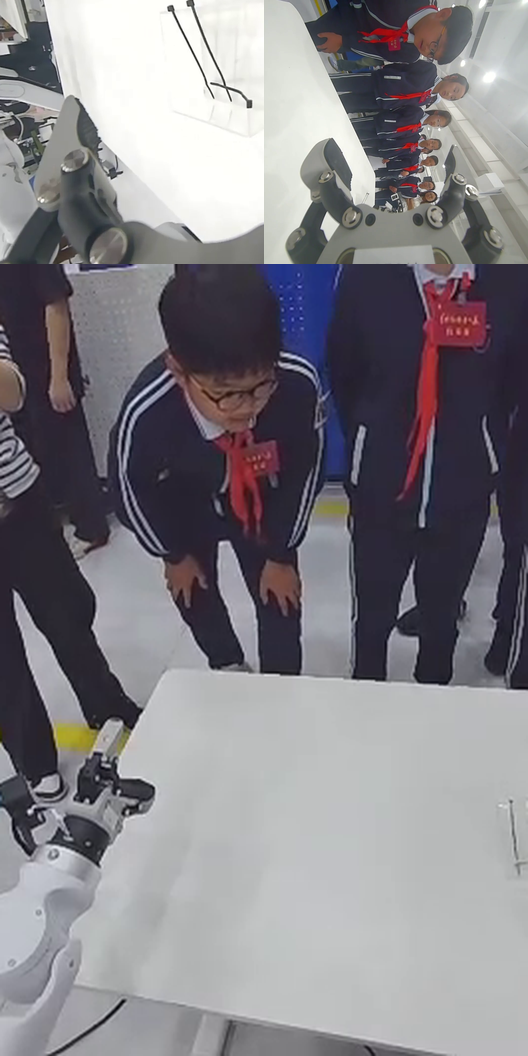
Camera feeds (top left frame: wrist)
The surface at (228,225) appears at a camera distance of 303 millimetres.
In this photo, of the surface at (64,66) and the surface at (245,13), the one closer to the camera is the surface at (245,13).
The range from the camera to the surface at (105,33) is 412 millimetres.
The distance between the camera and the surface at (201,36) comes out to 214 millimetres.
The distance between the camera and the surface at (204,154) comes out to 285 millimetres.
